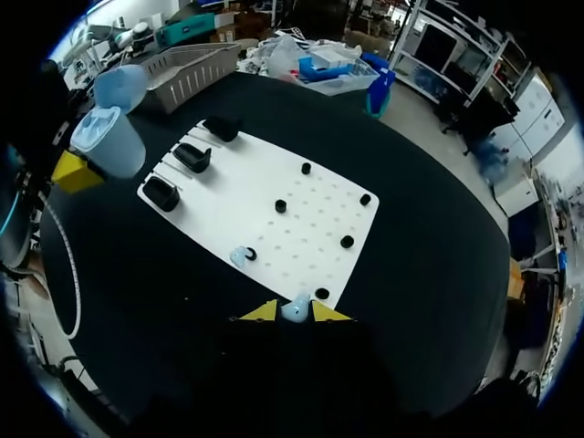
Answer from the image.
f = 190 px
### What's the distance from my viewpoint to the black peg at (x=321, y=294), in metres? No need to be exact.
0.18 m.

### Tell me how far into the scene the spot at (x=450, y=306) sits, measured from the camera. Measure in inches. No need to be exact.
8 in.

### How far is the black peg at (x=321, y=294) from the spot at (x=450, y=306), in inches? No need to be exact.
8 in.

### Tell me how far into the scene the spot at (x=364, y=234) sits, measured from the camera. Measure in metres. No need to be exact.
0.21 m.

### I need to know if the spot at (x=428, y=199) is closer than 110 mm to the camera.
No.

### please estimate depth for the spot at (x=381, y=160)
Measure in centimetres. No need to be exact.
26 cm.

